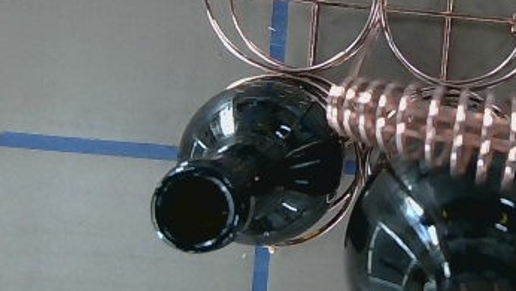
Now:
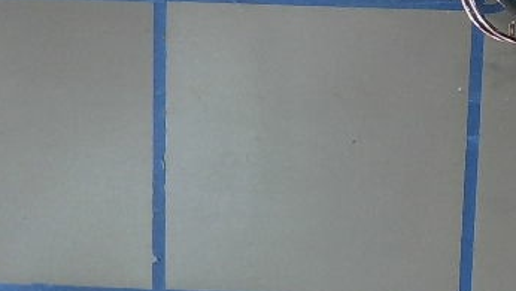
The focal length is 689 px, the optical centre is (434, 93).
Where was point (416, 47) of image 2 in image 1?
hidden
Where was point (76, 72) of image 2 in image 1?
out of view
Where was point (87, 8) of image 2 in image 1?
out of view
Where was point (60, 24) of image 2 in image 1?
out of view
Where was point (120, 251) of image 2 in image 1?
out of view
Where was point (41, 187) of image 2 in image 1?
out of view
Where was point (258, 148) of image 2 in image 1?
out of view
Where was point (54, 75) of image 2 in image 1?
out of view
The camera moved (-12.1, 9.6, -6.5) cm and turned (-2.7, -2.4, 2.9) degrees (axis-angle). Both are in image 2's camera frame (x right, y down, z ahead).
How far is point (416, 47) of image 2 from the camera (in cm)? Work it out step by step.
In image 1: hidden, so can't triangulate
Depth ≈ 53.1 cm
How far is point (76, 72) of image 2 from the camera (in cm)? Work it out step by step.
In image 1: out of view, so can't triangulate
Depth ≈ 53.4 cm
